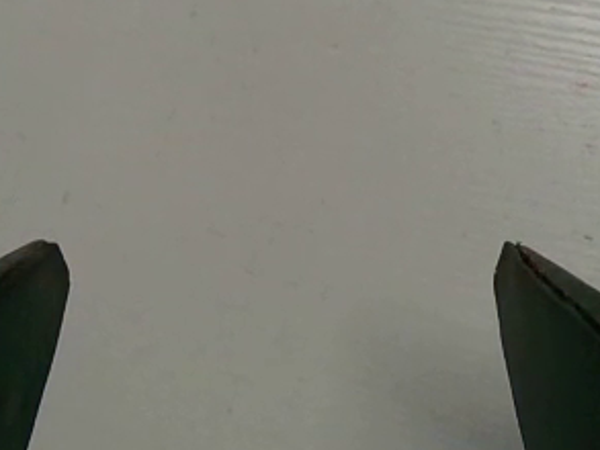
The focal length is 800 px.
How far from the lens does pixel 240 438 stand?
1.180ft

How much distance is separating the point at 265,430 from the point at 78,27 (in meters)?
0.224

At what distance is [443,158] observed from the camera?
301mm

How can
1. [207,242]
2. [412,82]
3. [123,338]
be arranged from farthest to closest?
[123,338] > [207,242] > [412,82]

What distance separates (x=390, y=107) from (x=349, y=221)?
4.9 centimetres

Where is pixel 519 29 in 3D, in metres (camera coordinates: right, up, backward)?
(0.079, 0.070, -0.283)

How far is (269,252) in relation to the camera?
1.139 feet

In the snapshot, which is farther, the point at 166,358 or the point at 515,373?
the point at 166,358

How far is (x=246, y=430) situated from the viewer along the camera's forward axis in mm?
357

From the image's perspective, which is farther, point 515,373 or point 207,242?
point 207,242

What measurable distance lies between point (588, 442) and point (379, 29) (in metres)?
0.236

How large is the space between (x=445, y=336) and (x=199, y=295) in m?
0.121

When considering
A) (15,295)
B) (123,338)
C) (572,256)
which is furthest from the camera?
(123,338)

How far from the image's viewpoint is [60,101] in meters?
0.422

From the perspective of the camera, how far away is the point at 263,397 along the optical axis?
35.2cm

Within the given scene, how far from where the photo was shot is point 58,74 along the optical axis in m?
0.422

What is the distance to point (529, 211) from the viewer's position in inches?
11.16

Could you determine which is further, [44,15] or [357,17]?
[44,15]

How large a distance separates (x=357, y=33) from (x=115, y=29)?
0.460ft

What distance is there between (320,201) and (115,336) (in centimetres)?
13.7

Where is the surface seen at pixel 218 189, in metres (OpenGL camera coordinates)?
(-0.037, 0.016, -0.363)

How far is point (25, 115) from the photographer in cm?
43.8

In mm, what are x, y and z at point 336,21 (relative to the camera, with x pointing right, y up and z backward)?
(15, 84, -325)
